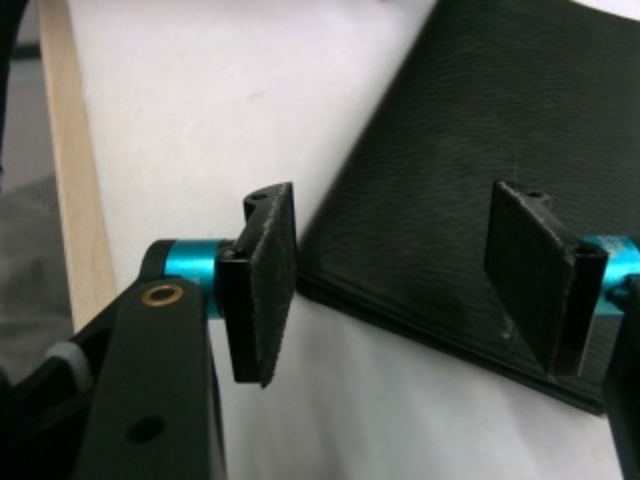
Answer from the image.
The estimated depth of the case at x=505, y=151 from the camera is 158 mm.
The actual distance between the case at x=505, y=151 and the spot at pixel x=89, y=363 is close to 147 mm.
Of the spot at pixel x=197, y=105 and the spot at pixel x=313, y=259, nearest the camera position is the spot at pixel x=313, y=259.
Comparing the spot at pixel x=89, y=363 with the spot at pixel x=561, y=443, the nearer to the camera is the spot at pixel x=89, y=363.
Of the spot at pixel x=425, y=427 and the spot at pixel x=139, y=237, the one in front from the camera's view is the spot at pixel x=425, y=427.
